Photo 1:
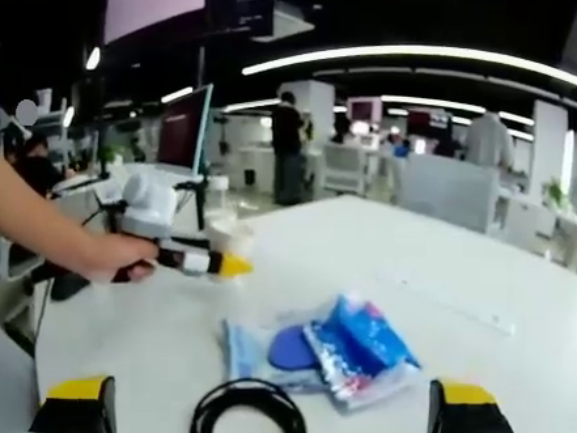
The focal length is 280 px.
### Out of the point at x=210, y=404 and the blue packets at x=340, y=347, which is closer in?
point at x=210, y=404

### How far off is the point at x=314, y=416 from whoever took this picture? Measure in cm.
22.2

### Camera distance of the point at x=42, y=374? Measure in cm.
20.5

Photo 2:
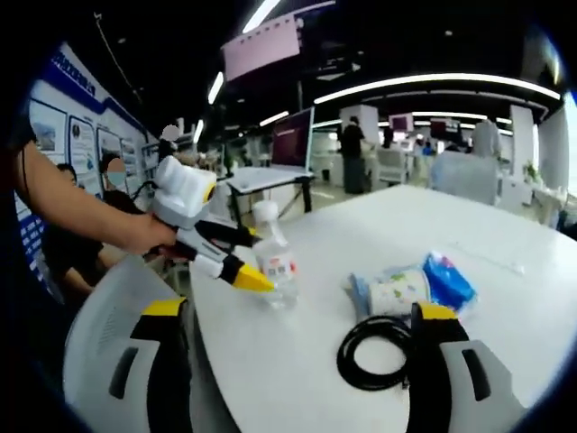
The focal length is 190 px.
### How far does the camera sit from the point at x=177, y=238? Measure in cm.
18.6

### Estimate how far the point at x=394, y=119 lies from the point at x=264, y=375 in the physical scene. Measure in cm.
378.3

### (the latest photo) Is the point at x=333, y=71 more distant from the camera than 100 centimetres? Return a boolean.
False

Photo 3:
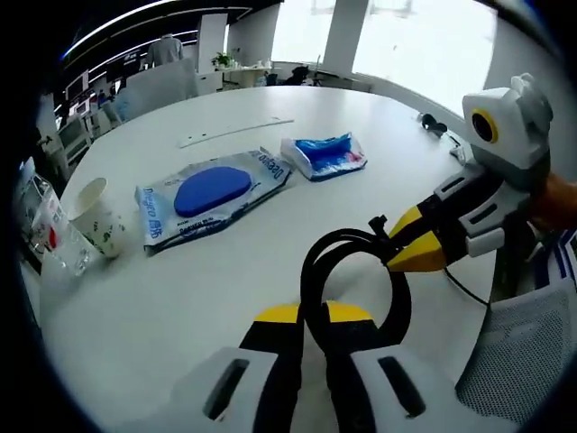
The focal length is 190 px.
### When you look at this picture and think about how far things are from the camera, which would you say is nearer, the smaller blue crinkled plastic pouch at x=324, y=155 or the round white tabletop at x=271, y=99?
smaller blue crinkled plastic pouch

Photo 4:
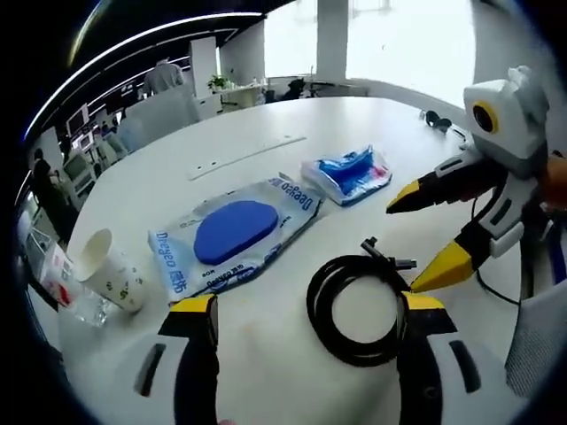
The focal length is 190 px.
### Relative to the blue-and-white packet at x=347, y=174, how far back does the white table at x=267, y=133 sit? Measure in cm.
20.6

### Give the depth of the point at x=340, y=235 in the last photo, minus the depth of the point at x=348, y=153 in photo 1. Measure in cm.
-262.2

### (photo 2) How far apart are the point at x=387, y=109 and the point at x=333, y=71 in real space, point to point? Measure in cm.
582.6

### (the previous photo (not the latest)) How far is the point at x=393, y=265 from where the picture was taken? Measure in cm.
13.6

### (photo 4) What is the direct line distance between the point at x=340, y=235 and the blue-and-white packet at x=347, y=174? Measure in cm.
11.2

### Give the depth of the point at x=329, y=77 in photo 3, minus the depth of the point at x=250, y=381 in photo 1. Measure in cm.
180.3

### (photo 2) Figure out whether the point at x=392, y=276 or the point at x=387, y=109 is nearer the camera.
point at x=392, y=276

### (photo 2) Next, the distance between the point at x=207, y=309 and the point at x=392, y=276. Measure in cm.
31.7

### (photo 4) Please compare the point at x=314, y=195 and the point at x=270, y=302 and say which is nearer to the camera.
point at x=270, y=302

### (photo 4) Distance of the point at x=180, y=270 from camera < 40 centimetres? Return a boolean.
True

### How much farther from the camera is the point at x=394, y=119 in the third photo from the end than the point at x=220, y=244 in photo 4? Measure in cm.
261.5

